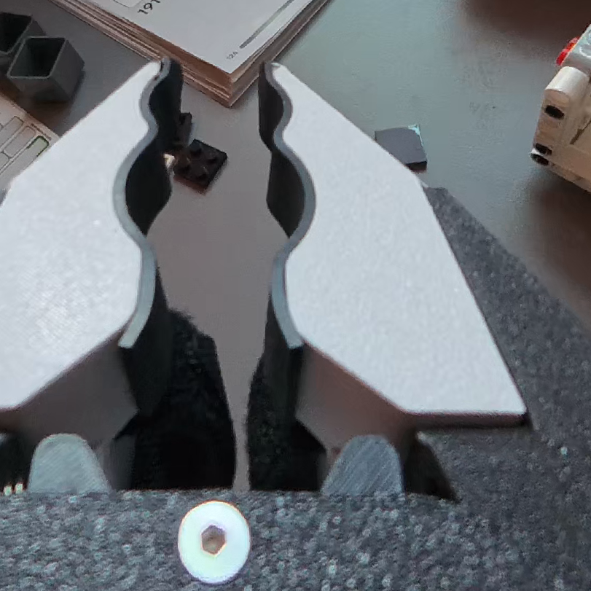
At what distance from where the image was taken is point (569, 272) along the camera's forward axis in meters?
0.19

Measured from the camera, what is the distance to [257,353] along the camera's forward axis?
20.1 cm

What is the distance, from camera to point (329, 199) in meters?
0.09

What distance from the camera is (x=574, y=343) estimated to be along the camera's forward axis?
8.0 cm

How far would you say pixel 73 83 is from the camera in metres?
0.24

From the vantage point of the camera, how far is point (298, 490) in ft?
0.62

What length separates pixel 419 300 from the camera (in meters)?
0.08

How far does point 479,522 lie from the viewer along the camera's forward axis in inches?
2.39

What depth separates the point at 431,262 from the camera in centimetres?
8.7
